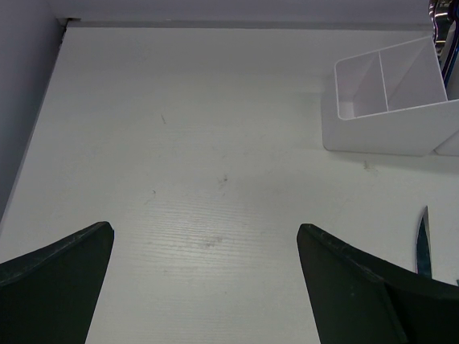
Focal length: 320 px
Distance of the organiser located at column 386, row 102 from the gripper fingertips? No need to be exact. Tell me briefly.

Distance is 32 cm.

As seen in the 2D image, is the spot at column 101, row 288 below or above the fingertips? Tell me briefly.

In the 2D image, the spot at column 101, row 288 is below the fingertips.

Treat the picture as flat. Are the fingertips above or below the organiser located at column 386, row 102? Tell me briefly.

In the picture, the fingertips are below the organiser located at column 386, row 102.

